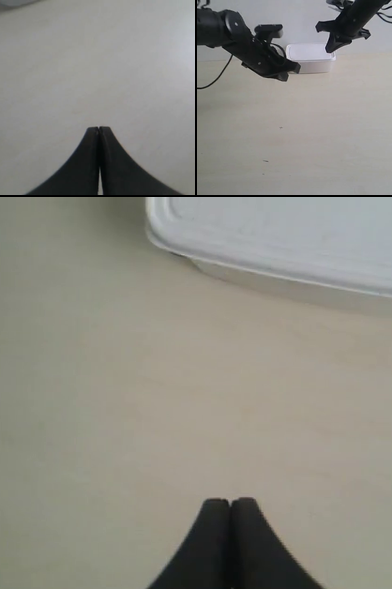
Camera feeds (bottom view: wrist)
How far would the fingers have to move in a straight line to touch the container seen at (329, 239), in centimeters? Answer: 17.0
